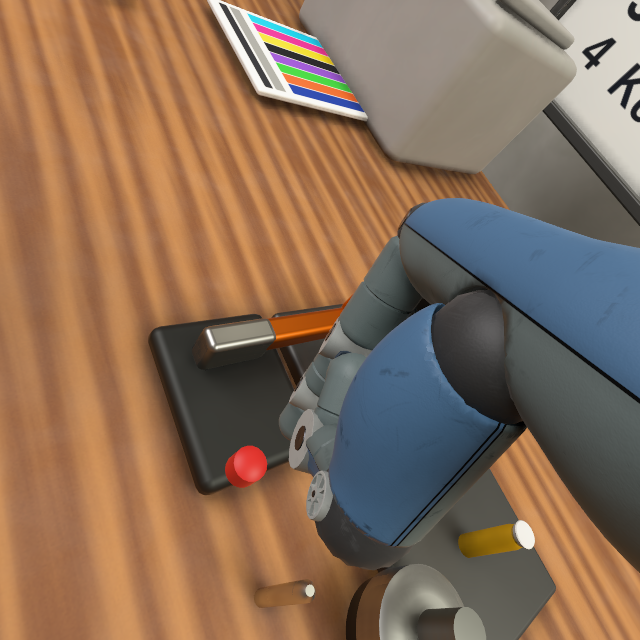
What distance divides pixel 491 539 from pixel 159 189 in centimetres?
60.0

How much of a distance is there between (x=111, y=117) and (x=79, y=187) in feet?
0.515

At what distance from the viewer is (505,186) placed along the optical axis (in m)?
3.341

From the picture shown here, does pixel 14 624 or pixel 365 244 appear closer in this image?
pixel 14 624

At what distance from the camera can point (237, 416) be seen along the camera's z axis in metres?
0.438

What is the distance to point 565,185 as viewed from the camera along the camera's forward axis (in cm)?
302.1

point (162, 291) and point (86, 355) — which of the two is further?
point (162, 291)

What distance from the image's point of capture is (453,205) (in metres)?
0.163

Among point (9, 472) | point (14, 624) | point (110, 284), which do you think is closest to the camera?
point (14, 624)

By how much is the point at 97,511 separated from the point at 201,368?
5.94 inches

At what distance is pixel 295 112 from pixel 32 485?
81.2 cm

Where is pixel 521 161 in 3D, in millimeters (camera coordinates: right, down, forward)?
(1521, -1197, 3226)

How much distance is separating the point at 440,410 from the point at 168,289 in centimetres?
45.5

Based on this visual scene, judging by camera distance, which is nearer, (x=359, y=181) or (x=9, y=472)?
(x=9, y=472)

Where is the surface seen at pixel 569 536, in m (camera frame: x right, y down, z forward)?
(0.377, 0.327, 0.646)

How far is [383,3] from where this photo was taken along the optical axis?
93.1 cm

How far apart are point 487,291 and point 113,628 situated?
38.0cm

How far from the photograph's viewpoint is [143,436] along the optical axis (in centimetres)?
41.0

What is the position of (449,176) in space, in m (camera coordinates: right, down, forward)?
(0.348, -0.385, 1.147)

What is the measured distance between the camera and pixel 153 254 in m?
0.526

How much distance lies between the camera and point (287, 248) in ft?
2.162

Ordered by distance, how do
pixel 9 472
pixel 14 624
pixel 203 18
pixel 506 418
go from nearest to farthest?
pixel 506 418
pixel 14 624
pixel 9 472
pixel 203 18

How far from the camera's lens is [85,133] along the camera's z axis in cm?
57.1
